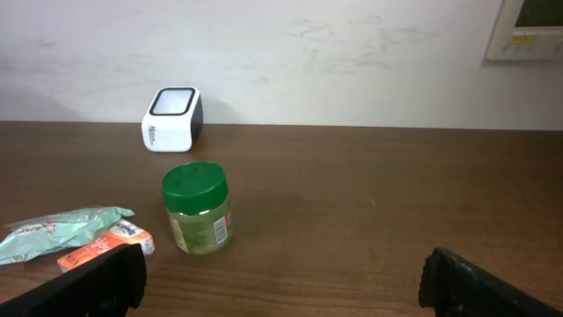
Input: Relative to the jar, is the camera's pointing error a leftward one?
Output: no
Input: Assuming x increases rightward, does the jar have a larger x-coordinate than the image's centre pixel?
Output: no
